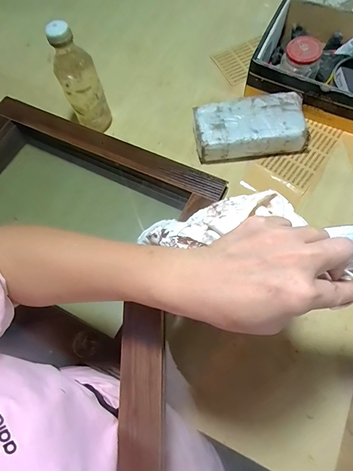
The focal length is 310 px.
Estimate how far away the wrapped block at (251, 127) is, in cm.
60.9
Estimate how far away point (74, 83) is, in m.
0.530
